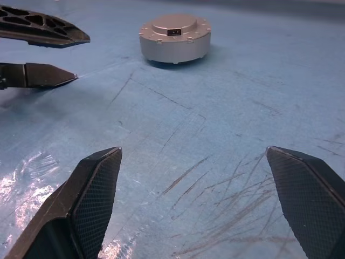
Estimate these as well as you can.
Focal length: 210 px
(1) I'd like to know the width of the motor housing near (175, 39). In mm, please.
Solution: The motor housing near (175, 39): about 88 millimetres.
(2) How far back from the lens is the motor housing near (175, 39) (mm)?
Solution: Around 251 millimetres.
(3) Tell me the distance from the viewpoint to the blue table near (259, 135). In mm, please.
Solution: 180 millimetres or so.
